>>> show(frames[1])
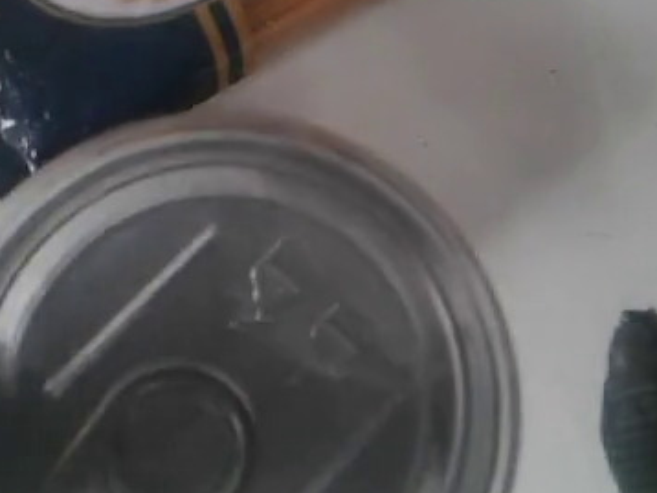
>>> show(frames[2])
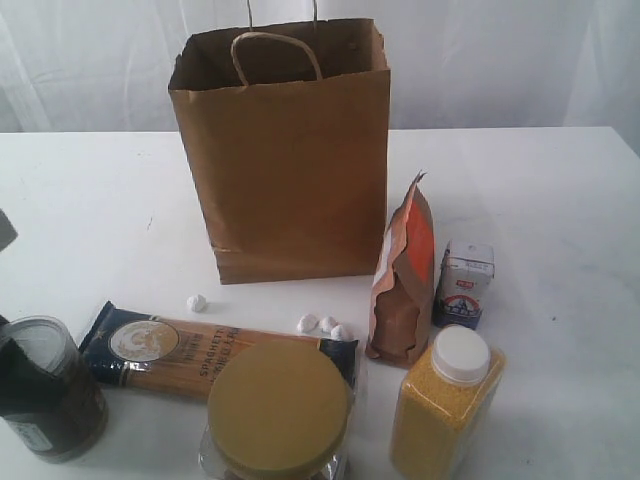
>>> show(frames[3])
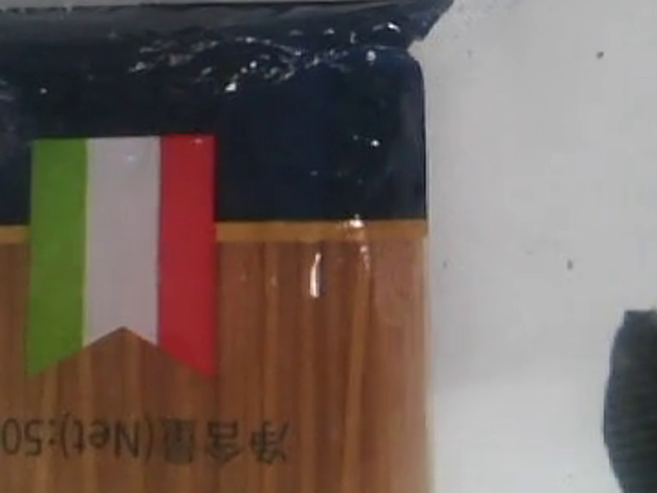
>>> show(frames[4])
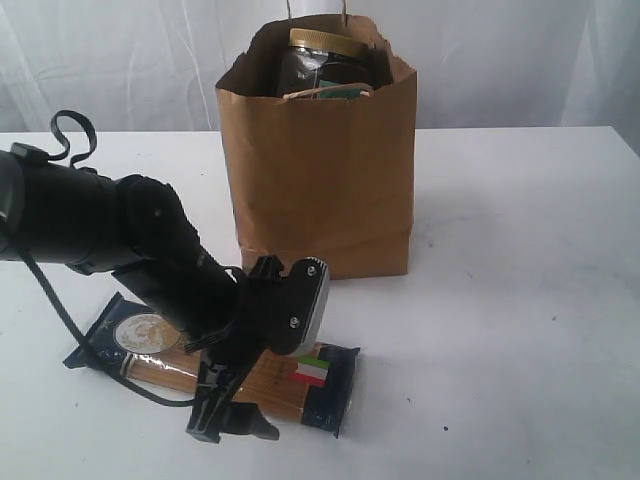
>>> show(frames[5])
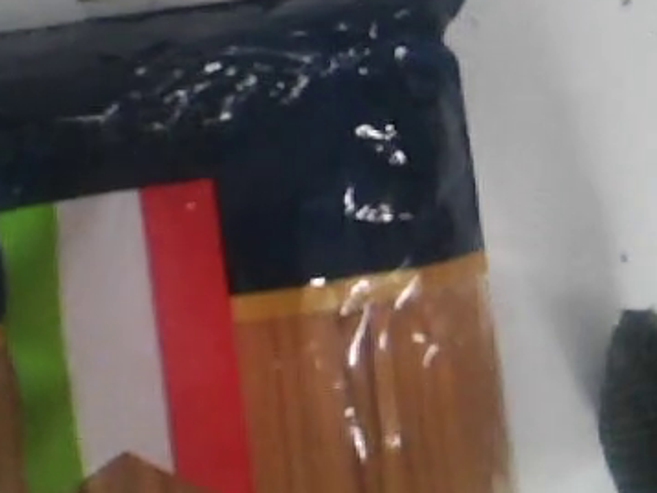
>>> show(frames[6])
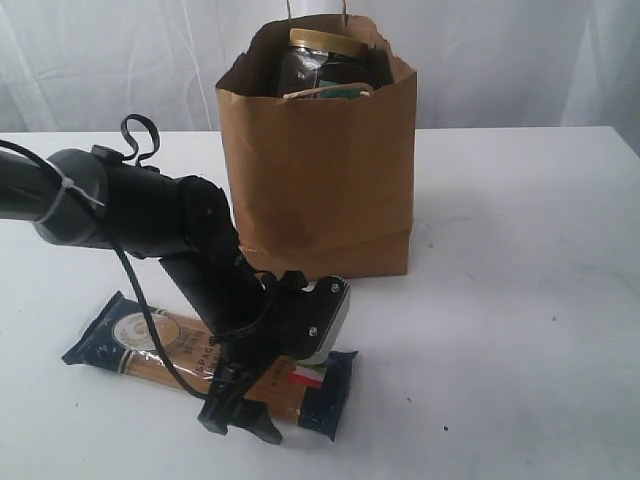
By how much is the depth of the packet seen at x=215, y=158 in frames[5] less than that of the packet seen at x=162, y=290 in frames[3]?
1.3 inches
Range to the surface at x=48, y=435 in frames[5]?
4.2 inches
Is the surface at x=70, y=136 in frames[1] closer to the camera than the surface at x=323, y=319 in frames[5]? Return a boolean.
False
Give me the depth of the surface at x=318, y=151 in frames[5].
4.2 inches
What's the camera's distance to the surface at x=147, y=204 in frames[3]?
5.4 inches
